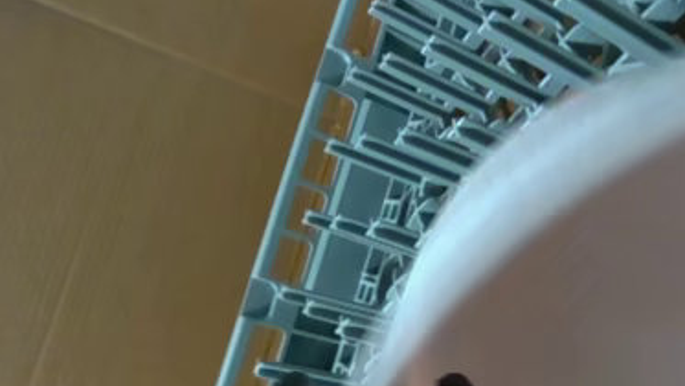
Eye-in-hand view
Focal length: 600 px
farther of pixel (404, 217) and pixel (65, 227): pixel (65, 227)
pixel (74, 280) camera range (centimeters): 59.5
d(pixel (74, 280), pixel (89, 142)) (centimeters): 13.6
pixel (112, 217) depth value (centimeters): 60.7
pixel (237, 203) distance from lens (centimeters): 65.3
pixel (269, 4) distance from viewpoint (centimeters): 65.8
